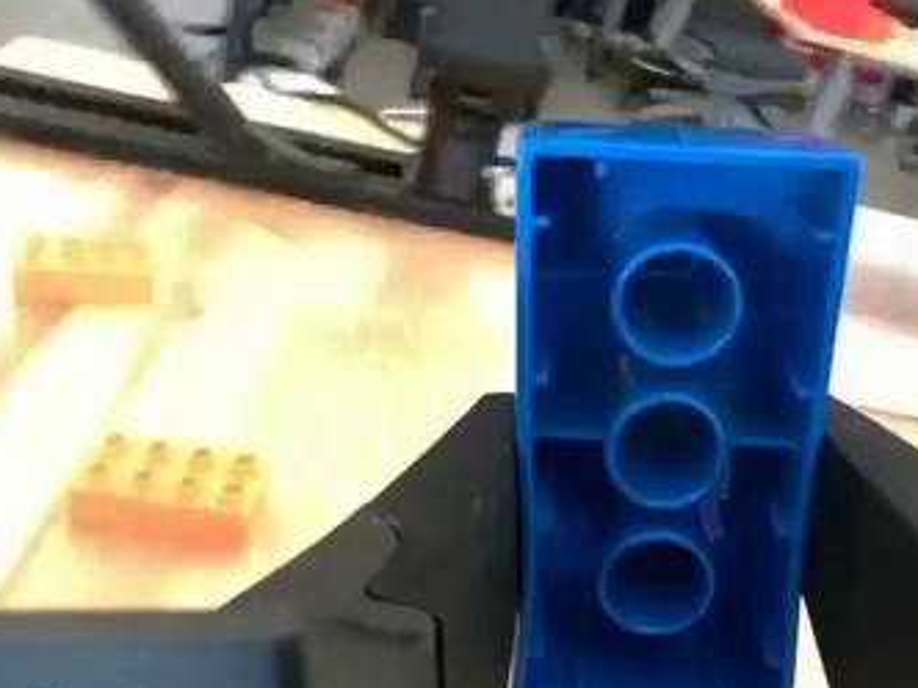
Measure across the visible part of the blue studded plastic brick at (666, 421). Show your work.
Real span ≈ 3.0 cm
Opposite edges: (517, 418), (821, 426)
Span in pixels = sqrt((821 - 517)^2 + (426 - 418)^2) = 304 px
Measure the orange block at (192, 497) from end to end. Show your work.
Real span ≈ 6.4 cm
Opposite edges: (76, 482), (257, 506)
Span in pixels = sqrt((257 - 76)^2 + (506 - 482)^2) = 183 px
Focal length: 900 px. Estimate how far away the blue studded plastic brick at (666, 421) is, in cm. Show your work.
Depth = focal length * real span / span in pixels = 900 * 3.0 / 304 = 8.9 cm
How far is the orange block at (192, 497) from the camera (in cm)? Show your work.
Depth = focal length * real span / span in pixels = 900 * 6.4 / 183 = 31.5 cm
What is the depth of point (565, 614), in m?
0.10
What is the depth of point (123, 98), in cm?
60.8
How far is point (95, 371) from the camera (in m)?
0.40
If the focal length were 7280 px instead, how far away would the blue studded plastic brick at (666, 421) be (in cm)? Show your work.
Depth = focal length * real span / span in pixels = 7280 * 3.0 / 304 = 71.8 cm
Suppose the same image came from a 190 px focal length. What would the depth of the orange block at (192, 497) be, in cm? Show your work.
Depth = focal length * real span / span in pixels = 190 * 6.4 / 183 = 6.6 cm
